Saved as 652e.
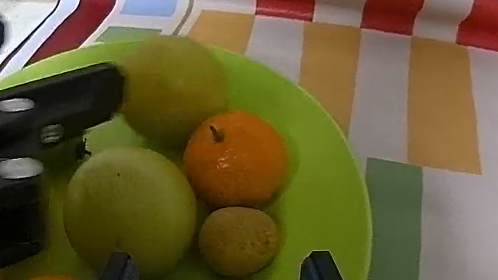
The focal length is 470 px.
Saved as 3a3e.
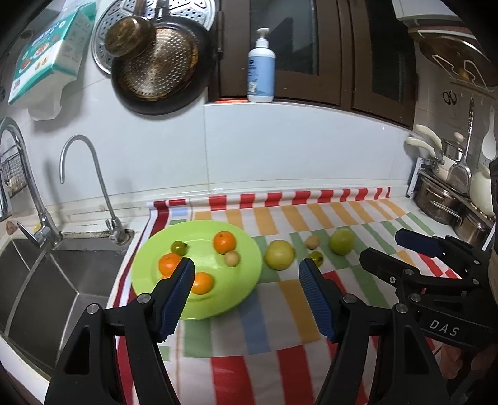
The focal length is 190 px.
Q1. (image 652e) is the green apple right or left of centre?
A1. left

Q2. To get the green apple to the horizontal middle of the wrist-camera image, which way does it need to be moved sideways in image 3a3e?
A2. left

